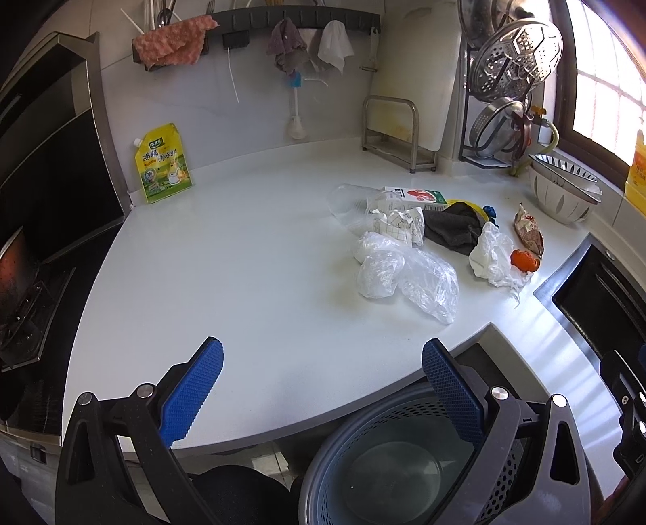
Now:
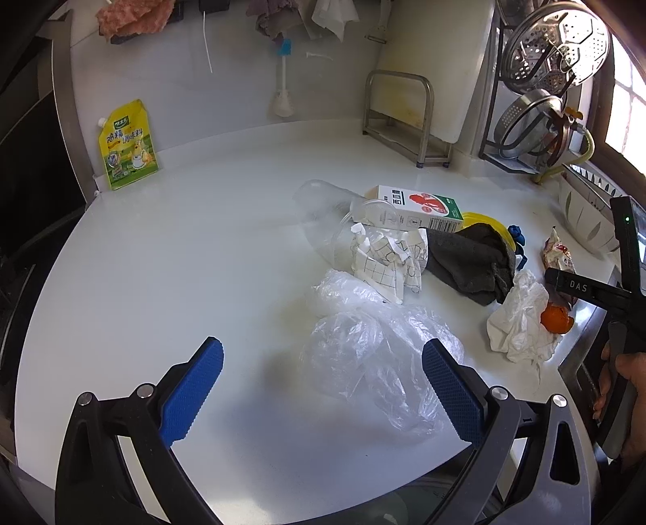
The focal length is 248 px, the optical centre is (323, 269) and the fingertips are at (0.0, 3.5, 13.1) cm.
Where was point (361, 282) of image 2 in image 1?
[386, 237]
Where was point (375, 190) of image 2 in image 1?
[382, 189]
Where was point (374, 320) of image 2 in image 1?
[398, 252]
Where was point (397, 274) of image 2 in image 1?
[406, 233]
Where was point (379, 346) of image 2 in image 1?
[404, 266]
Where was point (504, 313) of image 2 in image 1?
[478, 250]
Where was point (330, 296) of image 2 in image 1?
[369, 245]
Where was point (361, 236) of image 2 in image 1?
[380, 214]
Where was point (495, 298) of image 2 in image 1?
[474, 248]
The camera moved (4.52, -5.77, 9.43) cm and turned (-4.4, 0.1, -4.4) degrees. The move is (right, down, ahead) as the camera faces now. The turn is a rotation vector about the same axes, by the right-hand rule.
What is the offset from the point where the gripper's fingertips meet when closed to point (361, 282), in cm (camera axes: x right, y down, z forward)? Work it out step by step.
In image 1: (386, 237)
Lens distortion: small
With the camera's turn undone = (386, 237) rotated by (4.4, -0.1, 4.4) degrees = (389, 222)
Parallax in y = 222 - 282 = -60 px
Pixels from centre = 222 - 269 = -47 px
Depth = (focal length * move down - pixels from centre * move ahead) / parallax = (248 * (-5.77) - (-47) * 9.43) / (-60) = (-1430.96 - (-443.21)) / (-60) = -987.75 / (-60) = 16.5 cm
Right of the camera = (x - centre x) * depth / focal length = (361 - 323) * 16.5 / 248 = 2.5 cm
Down from the camera = (y - centre y) * depth / focal length = (282 - 269) * 16.5 / 248 = 0.9 cm
Offset = (right, down, depth) - fingertips = (2.5, 0.9, 16.5) - (0.0, 3.5, 13.1) = (2.5, -2.6, 3.4) cm
Is that point where the fingertips would close? no
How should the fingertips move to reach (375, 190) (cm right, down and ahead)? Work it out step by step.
In image 1: (382, 189)
Lens distortion: small
With the camera's turn undone = (382, 189) rotated by (4.4, -0.1, 4.4) degrees = (390, 172)
Parallax in y = 172 - 190 = -18 px
Pixels from centre = 172 - 269 = -97 px
Depth = (focal length * move down - pixels from centre * move ahead) / parallax = (248 * (-5.77) - (-97) * 9.43) / (-18) = (-1430.96 - (-914.71)) / (-18) = -516.25 / (-18) = 28.7 cm
Right of the camera ≈ 6.3 cm
Down from the camera ≈ -9.7 cm
Offset = (right, down, depth) - fingertips = (6.3, -9.7, 28.7) - (0.0, 3.5, 13.1) = (6.3, -13.2, 15.6) cm
Is that point where the fingertips would close? no
